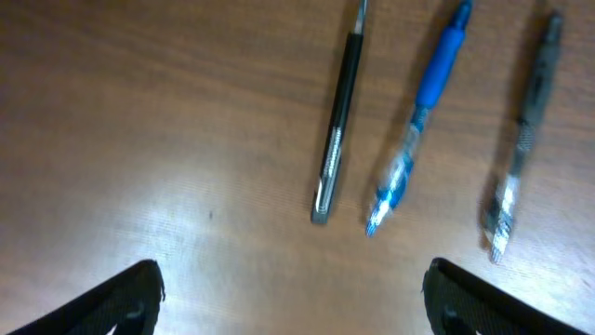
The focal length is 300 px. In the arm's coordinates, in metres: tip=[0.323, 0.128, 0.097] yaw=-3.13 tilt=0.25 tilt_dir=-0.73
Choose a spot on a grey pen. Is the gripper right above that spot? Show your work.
Grey pen: at (500, 210)
Where the gripper would land: (326, 179)
Offset right in the picture: about 0.104 m
Offset up in the picture: about -0.013 m
Picture right, in the arm's axes = (cos(yaw), sin(yaw)) = (cos(-3.13), sin(-3.13)) = (-1.000, -0.012)
Picture up, in the arm's axes = (-sin(yaw), cos(yaw)) = (0.012, -1.000)
Move = offset right * picture right + offset up * picture up = 0.104 * (-1.000, -0.012) + (-0.013) * (0.012, -1.000) = (-0.104, 0.012) m
New position = tip + move = (0.323, 0.128) + (-0.104, 0.012) = (0.219, 0.140) m
Distance to move = sqrt((-0.104)^2 + 0.012^2) = 0.105 m
Lined up (within 0.02 m)? 0.105 >= 0.02, so no
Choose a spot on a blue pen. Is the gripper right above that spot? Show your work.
Blue pen: at (391, 189)
Where the gripper would land: (326, 179)
Offset right in the picture: about 0.040 m
Offset up in the picture: about -0.004 m
Picture right, in the arm's axes = (cos(yaw), sin(yaw)) = (cos(-3.13), sin(-3.13)) = (-1.000, -0.012)
Picture up, in the arm's axes = (-sin(yaw), cos(yaw)) = (0.012, -1.000)
Move = offset right * picture right + offset up * picture up = 0.040 * (-1.000, -0.012) + (-0.004) * (0.012, -1.000) = (-0.040, 0.004) m
New position = tip + move = (0.323, 0.128) + (-0.040, 0.004) = (0.283, 0.132) m
Distance to move = sqrt((-0.040)^2 + 0.004^2) = 0.040 m
Lined up (within 0.02 m)? 0.040 >= 0.02, so no
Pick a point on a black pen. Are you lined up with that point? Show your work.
Black pen: at (331, 159)
Where the gripper would land: (326, 179)
Offset right in the picture: about 0.002 m
Offset up in the picture: about 0.013 m
Picture right, in the arm's axes = (cos(yaw), sin(yaw)) = (cos(-3.13), sin(-3.13)) = (-1.000, -0.012)
Picture up, in the arm's axes = (-sin(yaw), cos(yaw)) = (0.012, -1.000)
Move = offset right * picture right + offset up * picture up = 0.002 * (-1.000, -0.012) + 0.013 * (0.012, -1.000) = (-0.002, -0.013) m
New position = tip + move = (0.323, 0.128) + (-0.002, -0.013) = (0.321, 0.115) m
Distance to move = sqrt((-0.002)^2 + (-0.013)^2) = 0.013 m
Lined up (within 0.02 m)? 0.013 < 0.02, so yes
